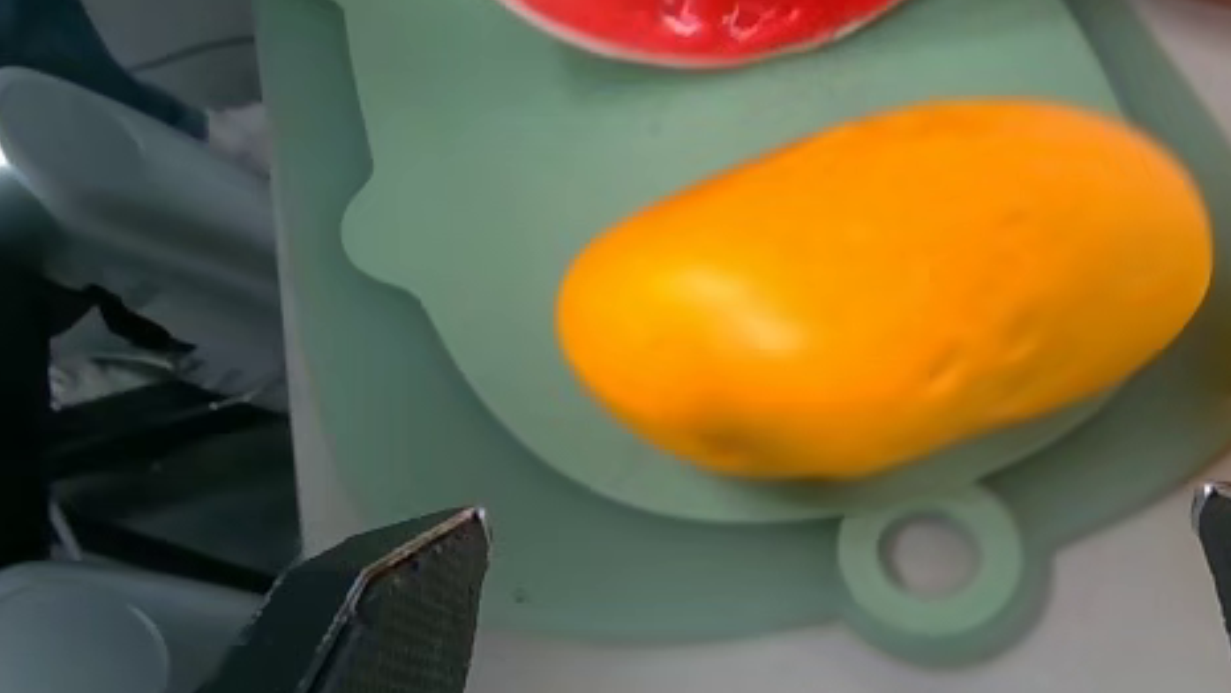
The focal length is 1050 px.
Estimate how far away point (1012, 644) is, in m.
0.193
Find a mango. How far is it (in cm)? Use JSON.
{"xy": [890, 286], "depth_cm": 15.6}
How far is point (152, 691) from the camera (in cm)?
35.3
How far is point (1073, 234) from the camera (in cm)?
16.4
